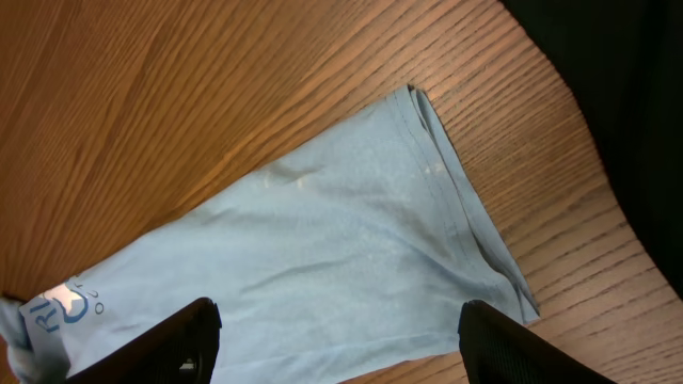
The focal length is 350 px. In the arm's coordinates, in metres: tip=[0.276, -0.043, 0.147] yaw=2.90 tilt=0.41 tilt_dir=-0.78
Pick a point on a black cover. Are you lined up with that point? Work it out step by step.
Black cover: at (610, 41)
Going straight down, the gripper lands at: (417, 196)
Error right in the image ≈ 0.095 m
Error up in the image ≈ 0.092 m
Image right, in the arm's axes = (cos(yaw), sin(yaw)) = (cos(2.90), sin(2.90)) = (-0.971, 0.239)
Image up, in the arm's axes = (-sin(yaw), cos(yaw)) = (-0.239, -0.971)
Move = error right * image right + error up * image up = 0.095 * (-0.971, 0.239) + 0.092 * (-0.239, -0.971) = (-0.114, -0.067) m
Target = tip + move = (0.276, -0.043) + (-0.114, -0.067) = (0.162, -0.110) m
Length of the move = sqrt((-0.114)^2 + (-0.067)^2) = 0.132 m
Lined up (within 0.02 m)? 0.132 >= 0.02, so no
